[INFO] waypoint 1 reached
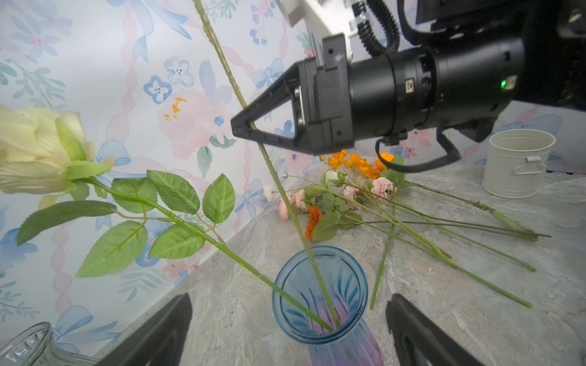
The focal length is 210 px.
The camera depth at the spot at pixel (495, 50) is 12.9 cm.
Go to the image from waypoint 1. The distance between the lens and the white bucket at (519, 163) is 42.2 cm.
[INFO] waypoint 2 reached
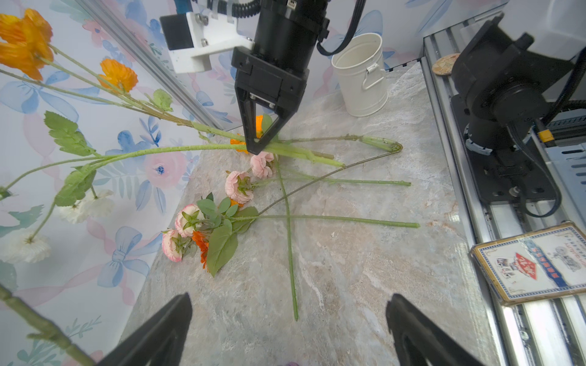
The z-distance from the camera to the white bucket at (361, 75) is 38.5 cm.
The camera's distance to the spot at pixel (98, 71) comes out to 54.6 cm.
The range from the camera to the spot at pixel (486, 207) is 27.9 cm.
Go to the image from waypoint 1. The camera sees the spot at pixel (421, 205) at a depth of 53.7 cm.
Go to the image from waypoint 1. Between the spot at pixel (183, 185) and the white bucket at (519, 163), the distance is 62.4 cm.
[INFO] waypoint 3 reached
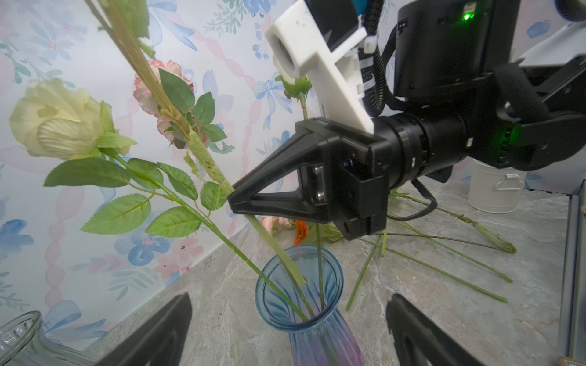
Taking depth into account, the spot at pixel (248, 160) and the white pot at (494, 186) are 68.1 cm apart.
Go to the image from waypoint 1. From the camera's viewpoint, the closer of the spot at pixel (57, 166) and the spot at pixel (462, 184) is the spot at pixel (57, 166).
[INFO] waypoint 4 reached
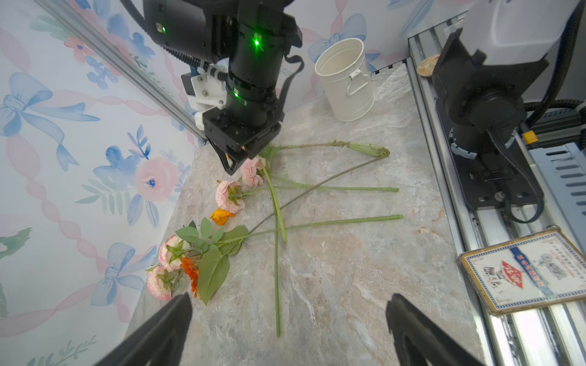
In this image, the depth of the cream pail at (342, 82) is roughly 38.2 cm.
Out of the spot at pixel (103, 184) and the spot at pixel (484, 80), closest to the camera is the spot at pixel (484, 80).
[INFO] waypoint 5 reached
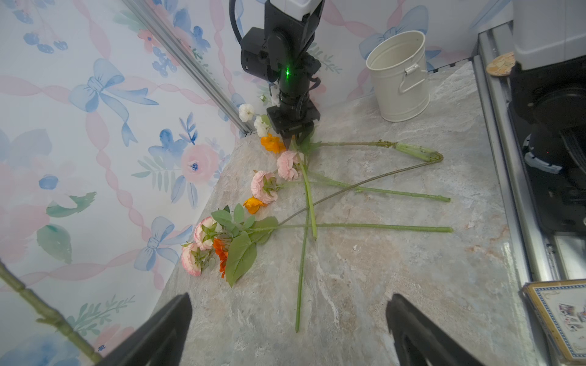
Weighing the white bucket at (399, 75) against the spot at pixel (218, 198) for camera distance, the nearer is the white bucket at (399, 75).
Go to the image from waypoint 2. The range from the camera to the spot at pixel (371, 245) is 32.2 cm.
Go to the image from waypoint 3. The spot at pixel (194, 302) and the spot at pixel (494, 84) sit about 65.7 cm from each other.
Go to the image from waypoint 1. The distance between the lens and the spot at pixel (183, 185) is 22.4 cm.
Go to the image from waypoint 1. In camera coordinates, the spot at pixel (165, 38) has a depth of 52.4 cm.
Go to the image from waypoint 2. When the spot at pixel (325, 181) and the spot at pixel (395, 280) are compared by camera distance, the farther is the spot at pixel (325, 181).
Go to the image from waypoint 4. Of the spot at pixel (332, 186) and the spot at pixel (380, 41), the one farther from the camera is the spot at pixel (380, 41).
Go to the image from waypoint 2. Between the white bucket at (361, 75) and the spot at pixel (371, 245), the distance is 28.9 cm.
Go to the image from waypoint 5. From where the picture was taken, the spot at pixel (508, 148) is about 28.9 cm away.
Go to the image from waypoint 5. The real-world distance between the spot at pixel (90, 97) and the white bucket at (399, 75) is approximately 69.7 cm.
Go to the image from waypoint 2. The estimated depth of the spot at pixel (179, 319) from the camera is 8.4 cm.
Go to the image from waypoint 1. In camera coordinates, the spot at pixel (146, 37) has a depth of 50.2 cm.
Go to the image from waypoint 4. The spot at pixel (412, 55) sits 45.9 cm from the camera.
